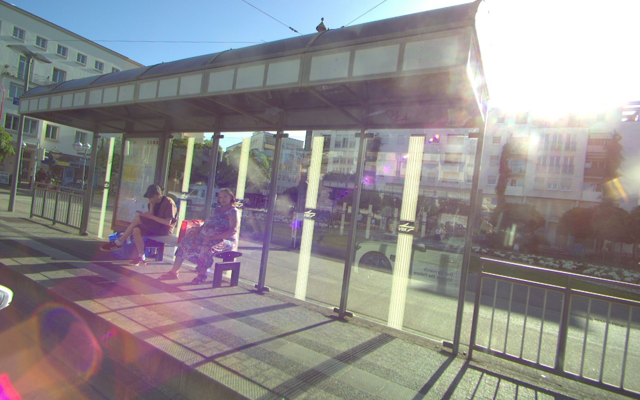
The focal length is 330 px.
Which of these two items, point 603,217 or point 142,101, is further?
point 603,217

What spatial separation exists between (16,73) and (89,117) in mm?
41791

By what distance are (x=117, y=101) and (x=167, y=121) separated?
158cm

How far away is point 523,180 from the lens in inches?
1820

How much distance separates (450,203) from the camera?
35780mm

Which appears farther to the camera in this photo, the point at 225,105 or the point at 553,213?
the point at 553,213

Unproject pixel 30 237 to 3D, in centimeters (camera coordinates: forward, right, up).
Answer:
(607, -536, -51)

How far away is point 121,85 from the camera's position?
4.36 meters

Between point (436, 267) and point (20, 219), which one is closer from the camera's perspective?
point (20, 219)

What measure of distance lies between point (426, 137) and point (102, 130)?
6982 millimetres

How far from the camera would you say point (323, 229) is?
73.1 feet

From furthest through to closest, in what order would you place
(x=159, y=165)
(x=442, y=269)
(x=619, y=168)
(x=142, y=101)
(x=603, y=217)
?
(x=619, y=168), (x=603, y=217), (x=442, y=269), (x=159, y=165), (x=142, y=101)

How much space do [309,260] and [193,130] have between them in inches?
197

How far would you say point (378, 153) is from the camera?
5528 cm

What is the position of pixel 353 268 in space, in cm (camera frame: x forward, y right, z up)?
(932, 90, -161)

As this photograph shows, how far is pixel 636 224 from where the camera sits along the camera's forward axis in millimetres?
23634

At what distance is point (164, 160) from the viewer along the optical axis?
234 inches

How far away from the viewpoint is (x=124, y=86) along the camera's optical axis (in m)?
4.33

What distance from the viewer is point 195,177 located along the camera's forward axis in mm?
42384

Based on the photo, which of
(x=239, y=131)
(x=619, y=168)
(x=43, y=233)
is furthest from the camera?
(x=619, y=168)

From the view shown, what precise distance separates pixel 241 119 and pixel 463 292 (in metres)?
6.38

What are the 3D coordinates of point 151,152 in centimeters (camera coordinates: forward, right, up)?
(613, -317, 101)

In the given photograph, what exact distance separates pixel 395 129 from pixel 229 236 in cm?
260
